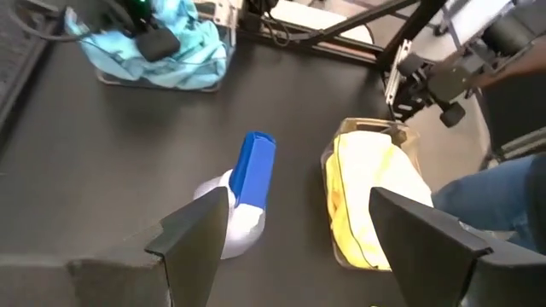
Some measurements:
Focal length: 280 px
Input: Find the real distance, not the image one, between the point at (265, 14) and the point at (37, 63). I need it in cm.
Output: Approx. 46.6 cm
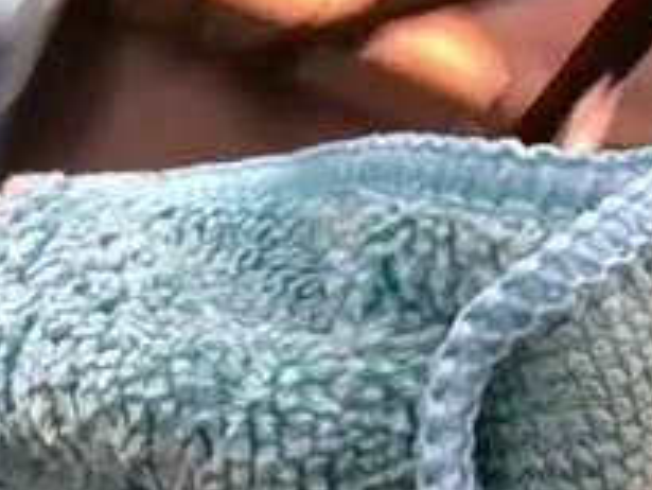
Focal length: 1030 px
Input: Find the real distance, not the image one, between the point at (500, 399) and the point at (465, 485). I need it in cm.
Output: Approx. 1.0 cm
